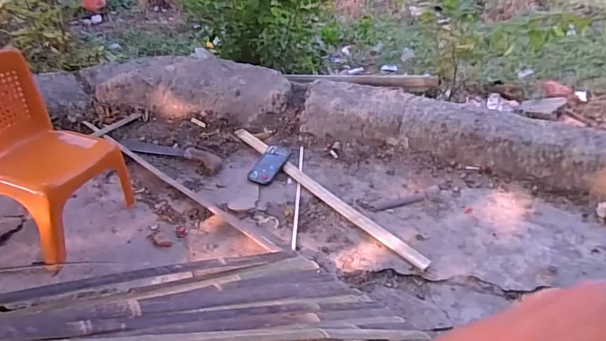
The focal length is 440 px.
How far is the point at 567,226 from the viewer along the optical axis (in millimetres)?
1232

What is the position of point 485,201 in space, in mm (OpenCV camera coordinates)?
(513, 89, 1316)

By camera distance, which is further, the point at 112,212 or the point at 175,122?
the point at 175,122

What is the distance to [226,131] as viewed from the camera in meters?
1.556

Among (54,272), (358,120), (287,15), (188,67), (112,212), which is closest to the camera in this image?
(54,272)

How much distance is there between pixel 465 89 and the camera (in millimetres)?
2574

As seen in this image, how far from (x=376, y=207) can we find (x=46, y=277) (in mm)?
896

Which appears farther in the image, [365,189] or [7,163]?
[365,189]

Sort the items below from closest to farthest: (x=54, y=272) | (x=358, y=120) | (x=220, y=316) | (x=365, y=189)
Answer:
(x=220, y=316) < (x=54, y=272) < (x=365, y=189) < (x=358, y=120)

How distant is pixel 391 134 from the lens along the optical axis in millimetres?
1489

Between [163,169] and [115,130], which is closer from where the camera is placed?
[163,169]

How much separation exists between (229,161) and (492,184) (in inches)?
31.61

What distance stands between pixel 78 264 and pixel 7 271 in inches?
6.25

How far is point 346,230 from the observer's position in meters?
1.228

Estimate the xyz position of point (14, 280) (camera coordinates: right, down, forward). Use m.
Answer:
(-0.683, 0.259, 0.963)

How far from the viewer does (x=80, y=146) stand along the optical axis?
4.272 ft

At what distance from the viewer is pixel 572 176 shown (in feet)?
4.399

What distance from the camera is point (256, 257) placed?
1.029m

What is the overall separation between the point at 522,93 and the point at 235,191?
1861 mm

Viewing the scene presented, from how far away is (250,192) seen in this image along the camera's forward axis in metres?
1.312

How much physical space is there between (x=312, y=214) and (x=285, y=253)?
0.215 m

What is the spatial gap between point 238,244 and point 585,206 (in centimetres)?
95.1

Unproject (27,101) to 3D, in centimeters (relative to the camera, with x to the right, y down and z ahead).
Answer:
(-74.4, -18.6, 111.4)
